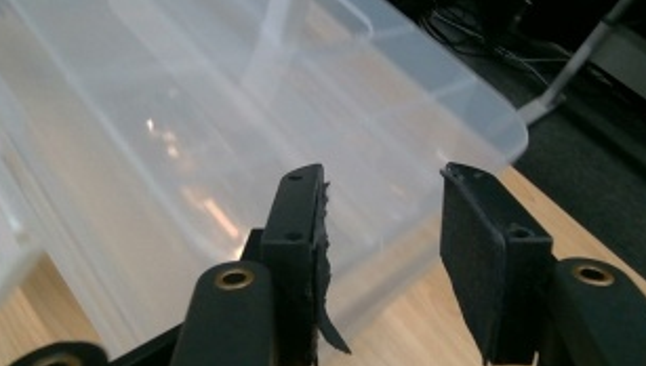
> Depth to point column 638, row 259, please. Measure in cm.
129.5 centimetres
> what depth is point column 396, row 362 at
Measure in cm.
31.7 centimetres
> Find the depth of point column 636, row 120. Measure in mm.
1717 millimetres
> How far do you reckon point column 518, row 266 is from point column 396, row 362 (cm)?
26.9 centimetres
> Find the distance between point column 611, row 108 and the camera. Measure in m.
1.734 metres
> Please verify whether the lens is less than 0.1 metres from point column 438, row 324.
no
